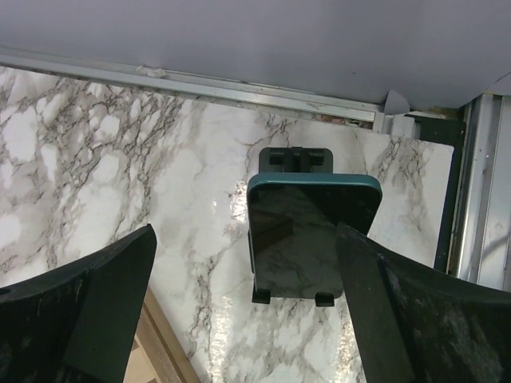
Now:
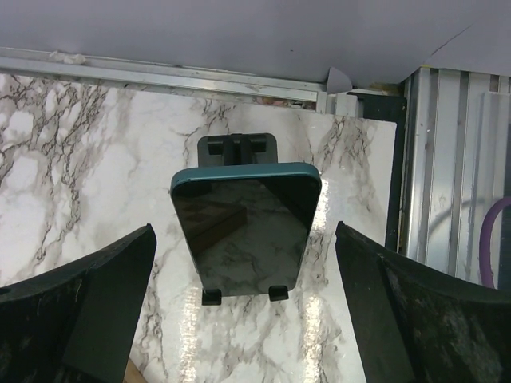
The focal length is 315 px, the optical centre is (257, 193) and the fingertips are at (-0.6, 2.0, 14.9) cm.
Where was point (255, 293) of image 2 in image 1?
[300, 298]
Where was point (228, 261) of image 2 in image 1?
[274, 267]
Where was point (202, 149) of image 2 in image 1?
[263, 159]
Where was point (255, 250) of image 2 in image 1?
[300, 260]
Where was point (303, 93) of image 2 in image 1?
[360, 113]
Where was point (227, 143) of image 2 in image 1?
[288, 154]
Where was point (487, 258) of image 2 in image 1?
out of view
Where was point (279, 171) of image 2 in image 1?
[345, 180]
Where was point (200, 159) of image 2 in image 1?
[260, 168]
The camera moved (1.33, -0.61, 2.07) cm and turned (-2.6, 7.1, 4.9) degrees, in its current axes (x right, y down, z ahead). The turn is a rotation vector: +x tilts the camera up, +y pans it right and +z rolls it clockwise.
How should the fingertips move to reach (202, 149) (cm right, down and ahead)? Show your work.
Same point in image 1: (263, 159)
Lens distortion: small
With the camera's turn undone = (263, 159) rotated by (2.6, -7.1, -4.9) degrees = (220, 145)
Shift in x = 220 - 202 = 18 px
Pixels from centre = 220 - 257 = -37 px
Depth = (focal length * move right - pixels from centre * move ahead) / shift = (315 * 1.33 - (-37) * 2.07) / 18 = (418.95 - (-76.59)) / 18 = 495.54 / 18 = 27.5 cm
Right of the camera = (x - centre x) * depth / focal length = (202 - 257) * 27.5 / 315 = -4.8 cm
Down from the camera = (y - centre y) * depth / focal length = (149 - 193) * 27.5 / 315 = -3.8 cm
From the fingertips = (right, down, depth) - fingertips = (-4.8, -3.8, 27.5) - (-0.6, 2.0, 14.9) = (-4.2, -5.8, 12.6) cm
If I closed now, would that point be between the fingertips? no
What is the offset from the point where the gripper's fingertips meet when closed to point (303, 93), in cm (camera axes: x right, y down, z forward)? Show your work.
Same point in image 1: (360, 113)
Lens distortion: small
With the camera's turn undone = (360, 113) rotated by (2.6, -7.1, -4.9) degrees = (312, 94)
Shift in x = 312 - 303 = 9 px, too small to triangulate
Depth: about 30.8 cm
Right of the camera = (x - centre x) * depth / focal length = (303 - 257) * 30.8 / 315 = 4.5 cm
Down from the camera = (y - centre y) * depth / focal length = (93 - 193) * 30.8 / 315 = -9.8 cm
From the fingertips = (right, down, depth) - fingertips = (4.5, -9.8, 30.8) - (-0.6, 2.0, 14.9) = (5.1, -11.8, 15.9) cm
If I closed now, would that point be between the fingertips? no
